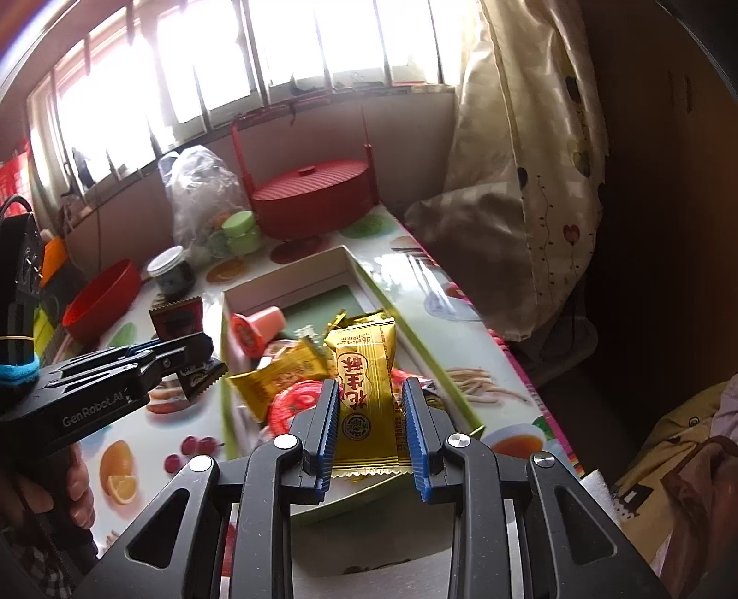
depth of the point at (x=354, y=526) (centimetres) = 13.6
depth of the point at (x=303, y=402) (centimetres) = 16.1
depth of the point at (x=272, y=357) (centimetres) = 22.1
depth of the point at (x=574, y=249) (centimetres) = 43.8
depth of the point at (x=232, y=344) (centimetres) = 24.8
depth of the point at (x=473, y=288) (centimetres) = 57.1
